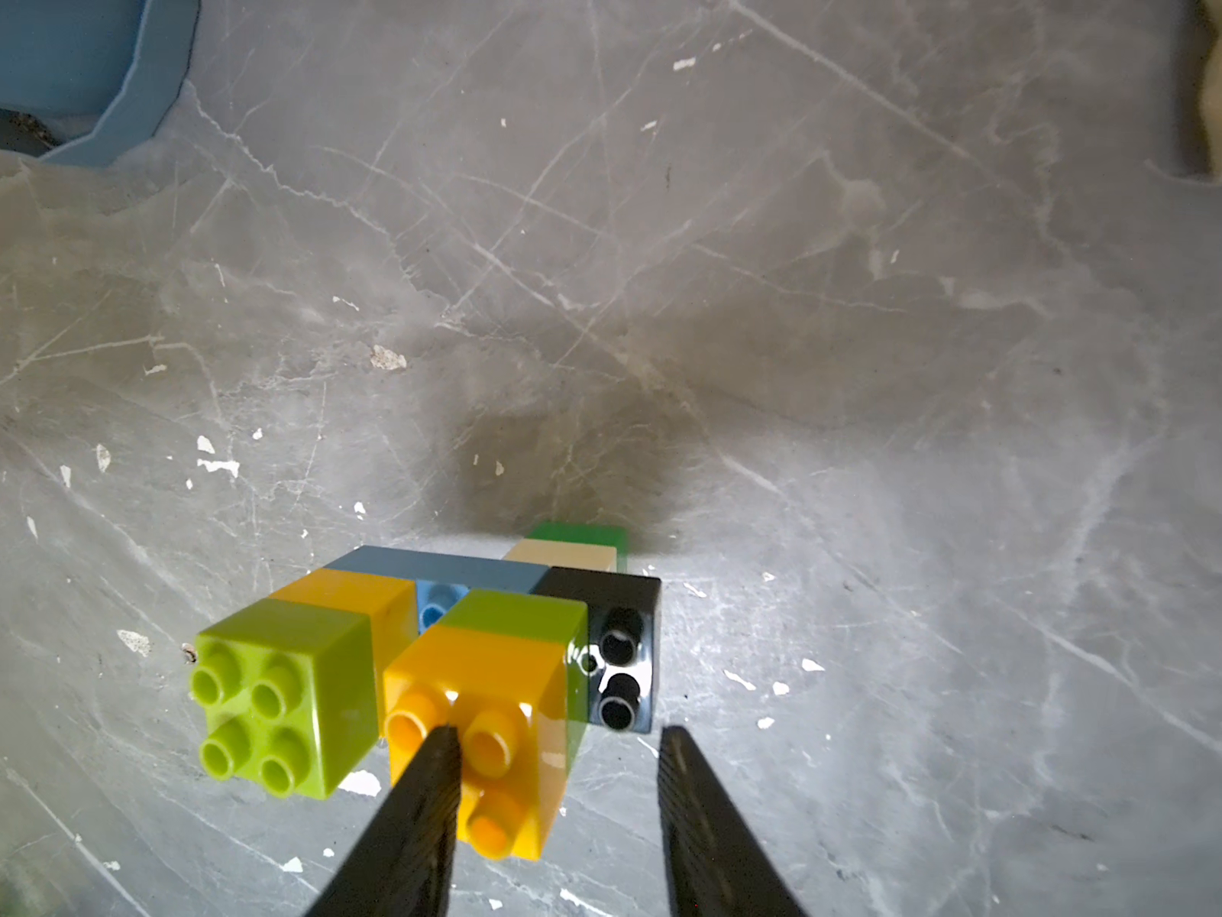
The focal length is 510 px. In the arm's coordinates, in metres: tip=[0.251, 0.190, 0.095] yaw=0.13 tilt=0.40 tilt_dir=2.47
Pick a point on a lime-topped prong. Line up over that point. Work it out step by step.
Lime-topped prong: at (286, 698)
Going straight down, the gripper lands at: (556, 752)
Gap right in the picture ≈ -0.054 m
Gap up in the picture ≈ 0.006 m
Picture right, in the arm's axes = (cos(yaw), sin(yaw)) = (cos(0.13), sin(0.13)) = (0.992, 0.130)
Picture up, in the arm's axes = (-sin(yaw), cos(yaw)) = (-0.130, 0.992)
Move = gap right * picture right + gap up * picture up = -0.054 * (0.992, 0.130) + 0.006 * (-0.130, 0.992) = (-0.054, -0.001) m
New position = tip + move = (0.251, 0.190) + (-0.054, -0.001) = (0.197, 0.189) m
Distance to move = sqrt((-0.054)^2 + (-0.001)^2) = 0.054 m
Lined up already (within 0.02 m)? 0.054 >= 0.02, so no
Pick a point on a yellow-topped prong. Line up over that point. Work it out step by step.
Yellow-topped prong: at (475, 698)
Going straight down, the gripper lands at: (556, 752)
Gap right in the picture ≈ -0.012 m
Gap up in the picture ≈ 0.013 m
Picture right, in the arm's axes = (cos(yaw), sin(yaw)) = (cos(0.13), sin(0.13)) = (0.992, 0.130)
Picture up, in the arm's axes = (-sin(yaw), cos(yaw)) = (-0.130, 0.992)
Move = gap right * picture right + gap up * picture up = -0.012 * (0.992, 0.130) + 0.013 * (-0.130, 0.992) = (-0.014, 0.011) m
New position = tip + move = (0.251, 0.190) + (-0.014, 0.011) = (0.237, 0.201) m
Distance to move = sqrt((-0.014)^2 + 0.011^2) = 0.018 m
Lined up already (within 0.02 m)? 0.018 < 0.02, so yes
